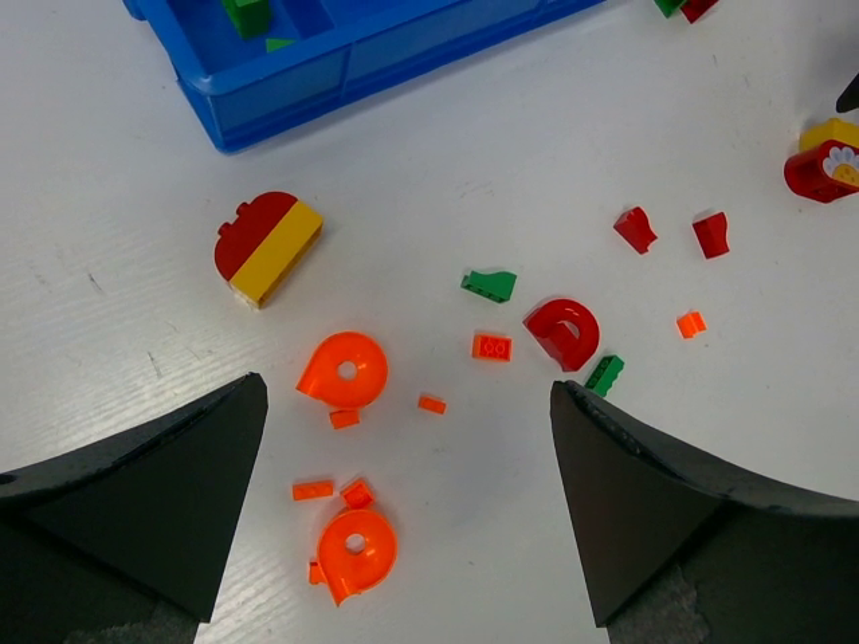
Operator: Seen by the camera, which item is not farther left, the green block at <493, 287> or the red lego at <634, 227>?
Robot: The red lego.
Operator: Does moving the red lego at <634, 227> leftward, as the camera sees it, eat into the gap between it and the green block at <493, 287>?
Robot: Yes.
